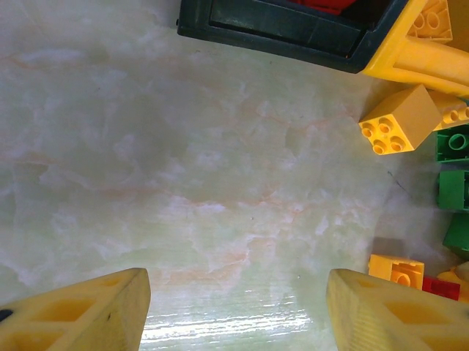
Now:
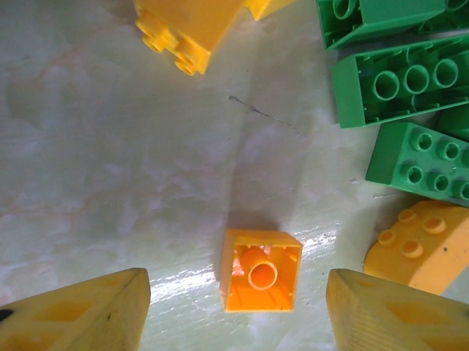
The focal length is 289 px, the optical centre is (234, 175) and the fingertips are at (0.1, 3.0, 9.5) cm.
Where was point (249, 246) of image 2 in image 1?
[397, 263]
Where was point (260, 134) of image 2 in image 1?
[396, 198]
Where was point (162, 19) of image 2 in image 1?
[399, 127]
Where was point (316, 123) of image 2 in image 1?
[424, 201]
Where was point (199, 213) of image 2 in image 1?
[358, 235]
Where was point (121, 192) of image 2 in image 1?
[323, 208]
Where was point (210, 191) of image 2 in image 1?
[366, 223]
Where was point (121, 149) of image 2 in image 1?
[330, 182]
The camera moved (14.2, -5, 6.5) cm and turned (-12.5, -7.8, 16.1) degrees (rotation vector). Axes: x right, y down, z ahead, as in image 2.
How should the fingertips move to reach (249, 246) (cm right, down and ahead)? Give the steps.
In image 1: (397, 263)
Lens distortion: small
Corrected for the turn = (397, 263) rotated by (12.5, 7.8, -16.1) degrees = (459, 146)
Disparity in x = 459 - 249 = 210 px
Pixels from centre = 459 - 234 = 225 px
Depth = (focal length · move right - pixels from centre · move ahead) / disparity = (289 · 14.2 - 225 · 6.5) / 210 = (4103.8 - 1462.5) / 210 = 2641.3 / 210 = 12.6 cm
Right of the camera = (x - centre x) · depth / focal length = (249 - 234) · 12.6 / 289 = 0.7 cm
Down from the camera = (y - centre y) · depth / focal length = (246 - 175) · 12.6 / 289 = 3.1 cm
From the fingertips = (right, down, depth) - fingertips = (0.7, 3.1, 12.6) - (0.1, 3.0, 9.5) = (0.6, 0.1, 3.1) cm
Is that point where the fingertips would close? no
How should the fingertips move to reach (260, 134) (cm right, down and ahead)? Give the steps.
In image 1: (396, 198)
Lens distortion: small
Corrected for the turn = (396, 198) rotated by (12.5, 7.8, -16.1) degrees = (448, 77)
Disparity in x = 448 - 260 = 188 px
Pixels from centre = 448 - 234 = 214 px
Depth = (focal length · move right - pixels from centre · move ahead) / disparity = (289 · 14.2 - 214 · 6.5) / 188 = (4103.8 - 1391) / 188 = 2712.8 / 188 = 14.4 cm
Right of the camera = (x - centre x) · depth / focal length = (260 - 234) · 14.4 / 289 = 1.3 cm
Down from the camera = (y - centre y) · depth / focal length = (134 - 175) · 14.4 / 289 = -2.0 cm
From the fingertips = (right, down, depth) - fingertips = (1.3, -2.0, 14.4) - (0.1, 3.0, 9.5) = (1.2, -5.0, 4.9) cm
Is that point where the fingertips would close? no
